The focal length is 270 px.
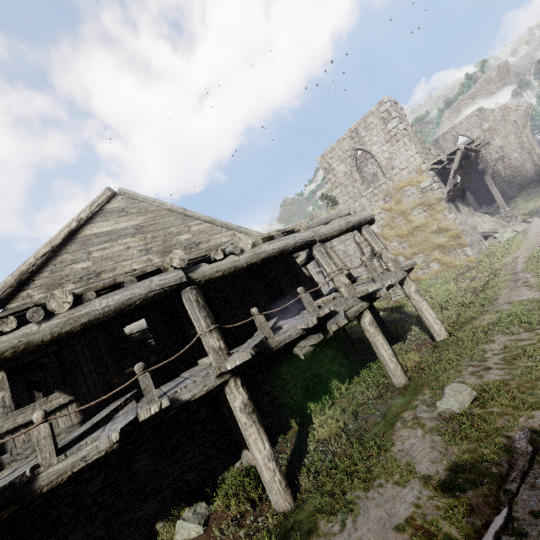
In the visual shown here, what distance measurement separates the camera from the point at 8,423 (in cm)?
559

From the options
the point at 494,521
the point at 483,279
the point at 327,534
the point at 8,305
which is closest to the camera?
the point at 494,521

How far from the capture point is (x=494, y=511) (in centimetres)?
328

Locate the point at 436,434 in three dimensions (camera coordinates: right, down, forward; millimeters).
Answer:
(2956, 2926, 4789)

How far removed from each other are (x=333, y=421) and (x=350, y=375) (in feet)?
9.68

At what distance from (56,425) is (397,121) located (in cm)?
2048

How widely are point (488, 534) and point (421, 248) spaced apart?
1655cm

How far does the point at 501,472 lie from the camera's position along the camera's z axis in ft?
12.1

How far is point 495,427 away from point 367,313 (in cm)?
374

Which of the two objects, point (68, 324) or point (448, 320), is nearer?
point (68, 324)

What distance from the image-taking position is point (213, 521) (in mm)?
5641

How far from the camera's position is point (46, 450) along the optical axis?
13.4 ft

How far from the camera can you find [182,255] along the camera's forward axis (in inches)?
241

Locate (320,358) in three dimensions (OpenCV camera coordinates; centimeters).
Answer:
(170, 299, 915)

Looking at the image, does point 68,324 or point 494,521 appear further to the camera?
point 68,324

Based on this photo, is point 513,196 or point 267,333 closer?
point 267,333

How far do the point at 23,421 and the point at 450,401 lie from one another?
8699 mm

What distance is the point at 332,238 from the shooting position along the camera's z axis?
8.61m

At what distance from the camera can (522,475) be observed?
352cm

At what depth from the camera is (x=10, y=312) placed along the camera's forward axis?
188 inches

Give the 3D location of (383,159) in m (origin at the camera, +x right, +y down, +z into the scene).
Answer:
(7.38, -7.22, 17.56)

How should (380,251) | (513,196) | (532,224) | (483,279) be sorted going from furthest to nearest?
(513,196) > (532,224) > (483,279) > (380,251)

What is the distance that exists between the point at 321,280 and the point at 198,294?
24.9m
